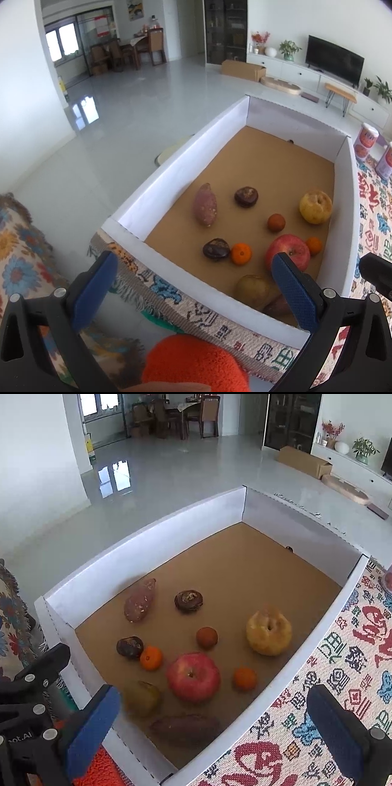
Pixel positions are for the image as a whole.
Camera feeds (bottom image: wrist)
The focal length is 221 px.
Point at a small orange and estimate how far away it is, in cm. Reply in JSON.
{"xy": [245, 679], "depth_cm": 28.2}
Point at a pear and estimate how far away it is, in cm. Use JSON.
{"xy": [142, 697], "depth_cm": 25.1}
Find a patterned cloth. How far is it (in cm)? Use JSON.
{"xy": [370, 681], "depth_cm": 29.9}
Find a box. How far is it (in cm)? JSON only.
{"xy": [195, 527], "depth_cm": 40.5}
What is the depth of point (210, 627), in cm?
34.6
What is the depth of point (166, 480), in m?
1.788
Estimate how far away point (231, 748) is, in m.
0.255
